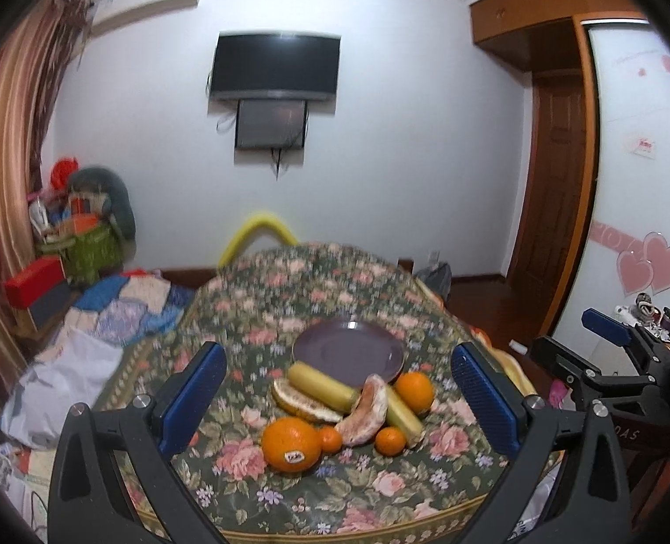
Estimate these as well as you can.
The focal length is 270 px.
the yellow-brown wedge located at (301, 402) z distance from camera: 0.333 m
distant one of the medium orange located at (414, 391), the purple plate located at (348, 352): the purple plate
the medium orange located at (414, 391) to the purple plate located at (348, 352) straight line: 0.166 m
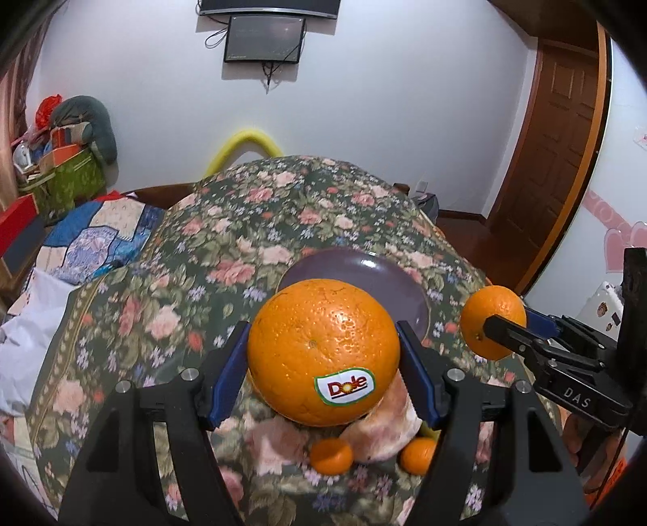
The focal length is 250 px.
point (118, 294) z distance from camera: 0.260 m
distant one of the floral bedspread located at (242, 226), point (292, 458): the floral bedspread located at (242, 226)
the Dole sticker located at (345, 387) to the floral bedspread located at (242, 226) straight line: 0.374 m
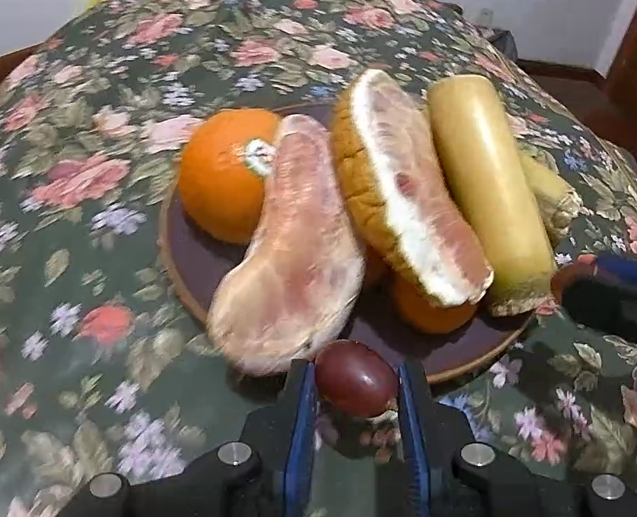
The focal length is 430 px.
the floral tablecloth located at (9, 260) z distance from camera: 0.175 m
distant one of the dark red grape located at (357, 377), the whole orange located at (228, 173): the whole orange
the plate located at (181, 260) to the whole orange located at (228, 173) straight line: 0.046 m
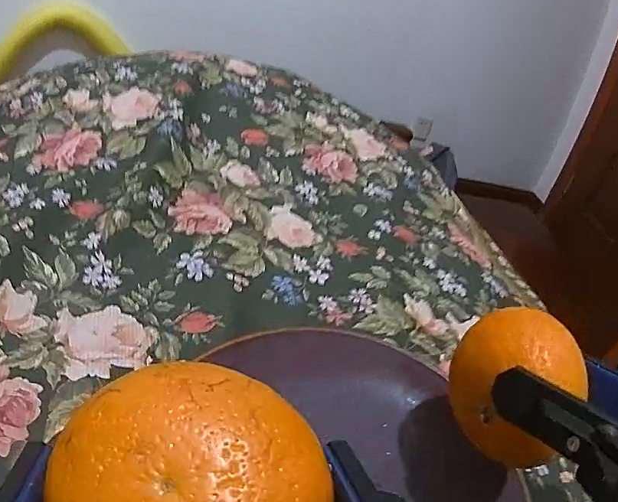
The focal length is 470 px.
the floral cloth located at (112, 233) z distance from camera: 0.288 m
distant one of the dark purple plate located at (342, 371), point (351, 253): point (351, 253)
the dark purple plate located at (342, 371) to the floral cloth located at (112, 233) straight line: 0.171 m
